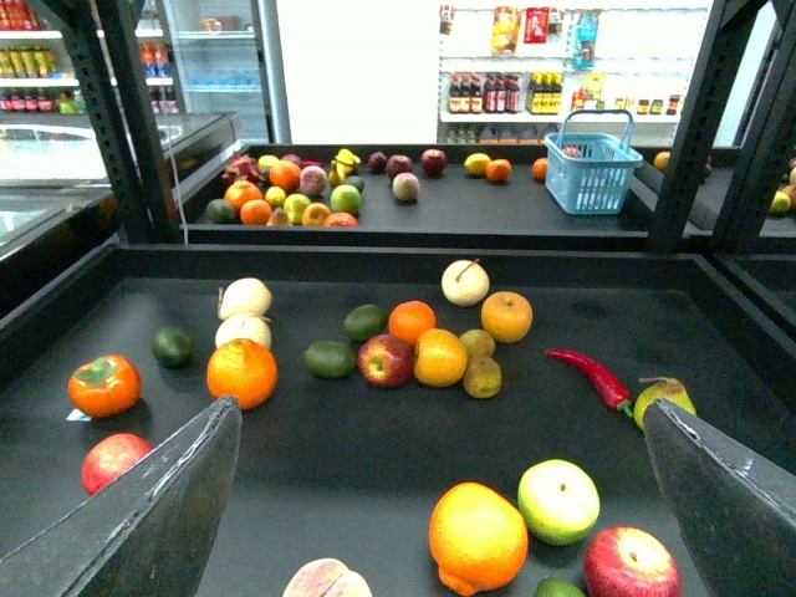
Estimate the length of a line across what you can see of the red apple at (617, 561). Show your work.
Physical span ~ 7.7 cm
Endpoints: (585, 561), (674, 561)
Apparent span = 674 - 585 = 89 px
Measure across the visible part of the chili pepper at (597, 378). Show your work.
Physical span ~ 13.6 cm
Endpoints: (563, 350), (630, 406)
Apparent span = sqrt((630 - 563)**2 + (406 - 350)**2) = 87 px
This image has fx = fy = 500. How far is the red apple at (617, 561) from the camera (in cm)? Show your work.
Distance from the camera = focal length * physical span / apparent span = 500 * 7.7 / 89 = 43.3 cm
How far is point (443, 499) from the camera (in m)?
0.503
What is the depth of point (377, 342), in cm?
72.5
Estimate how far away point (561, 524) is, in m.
0.495
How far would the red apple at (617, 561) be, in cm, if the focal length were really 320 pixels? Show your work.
Distance from the camera = focal length * physical span / apparent span = 320 * 7.7 / 89 = 27.7 cm
